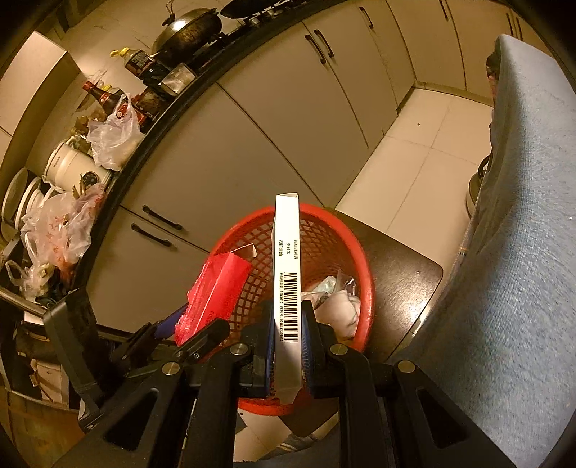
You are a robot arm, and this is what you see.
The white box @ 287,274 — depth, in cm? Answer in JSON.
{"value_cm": 11.4}

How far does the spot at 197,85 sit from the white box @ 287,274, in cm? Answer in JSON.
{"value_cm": 53.0}

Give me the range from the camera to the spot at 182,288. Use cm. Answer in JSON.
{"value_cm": 65.3}

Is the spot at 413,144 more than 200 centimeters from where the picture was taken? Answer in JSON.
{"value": false}

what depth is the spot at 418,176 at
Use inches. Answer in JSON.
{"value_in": 32.1}

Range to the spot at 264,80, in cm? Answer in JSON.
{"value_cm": 49.0}

